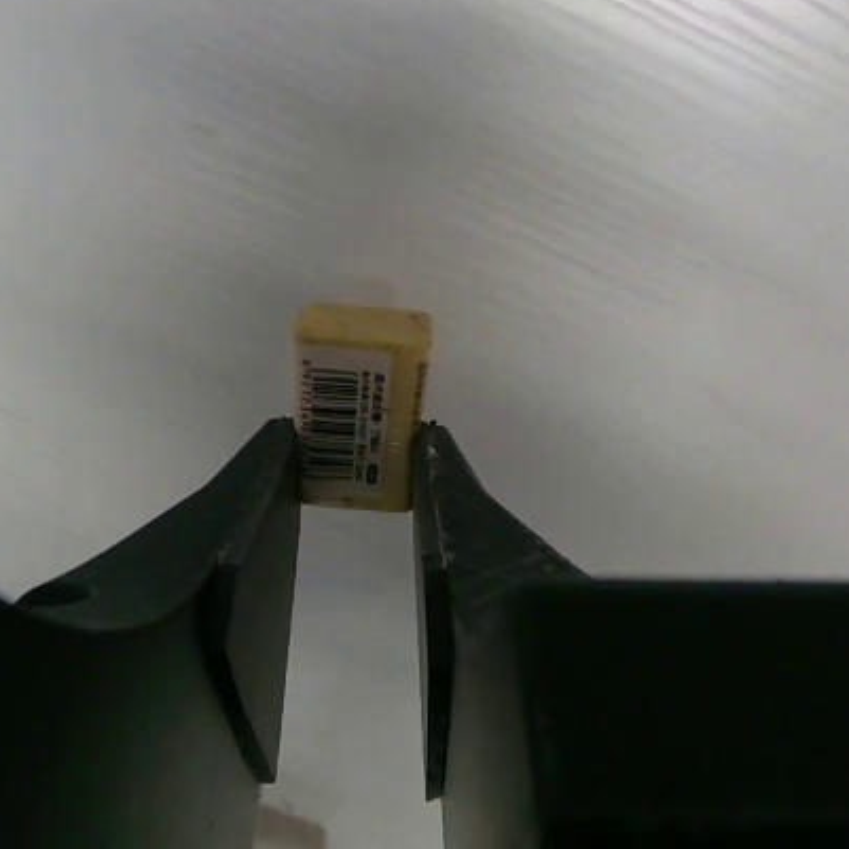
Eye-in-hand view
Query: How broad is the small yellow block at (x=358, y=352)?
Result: It's about 2.0 centimeters across.
